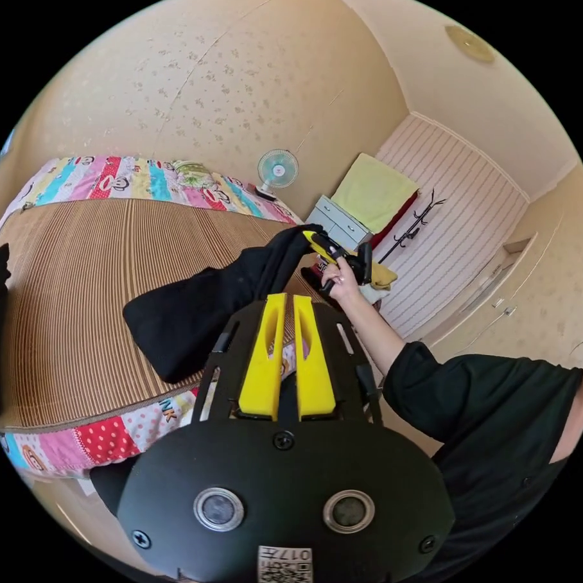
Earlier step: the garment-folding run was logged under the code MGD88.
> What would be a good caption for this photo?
A person uses hand-held grippers to handle a black garment on a bed.
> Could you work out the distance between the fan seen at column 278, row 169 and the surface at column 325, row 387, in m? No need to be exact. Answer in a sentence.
Going straight from the fan seen at column 278, row 169 to the surface at column 325, row 387 covers 1.56 meters.
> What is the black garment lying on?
It is lying on the brown striped mat that covers the bed.
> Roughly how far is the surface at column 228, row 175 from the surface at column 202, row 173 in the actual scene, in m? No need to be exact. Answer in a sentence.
A string stretched from the surface at column 228, row 175 to the surface at column 202, row 173 would measure 0.41 meters.
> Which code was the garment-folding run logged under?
MGD88
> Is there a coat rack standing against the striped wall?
Yes, a dark coat rack stands by the striped wall.
